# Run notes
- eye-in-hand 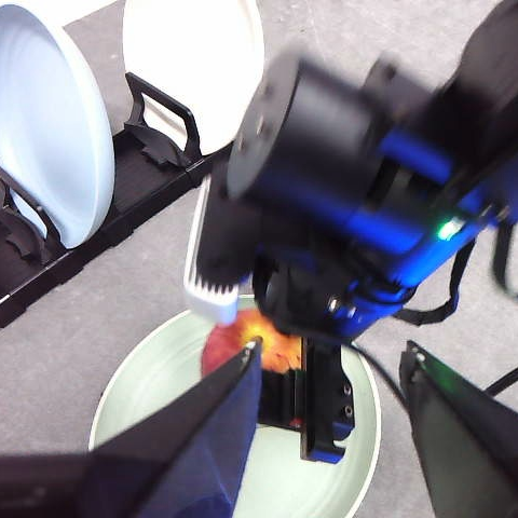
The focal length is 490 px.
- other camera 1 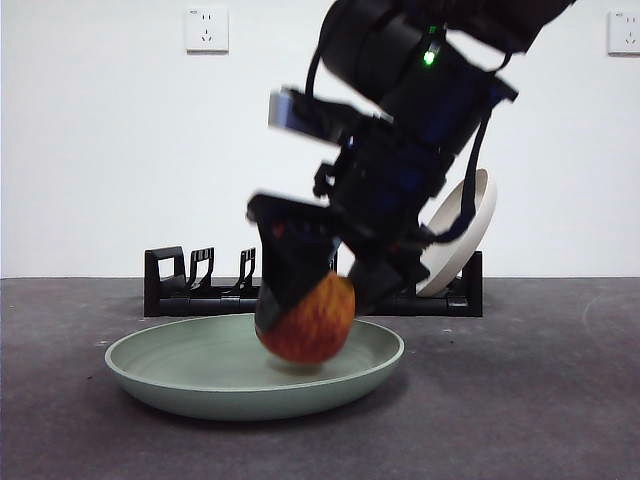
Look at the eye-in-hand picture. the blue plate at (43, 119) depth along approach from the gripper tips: 0.337 m
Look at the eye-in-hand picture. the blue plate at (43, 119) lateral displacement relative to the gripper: left 0.255 m
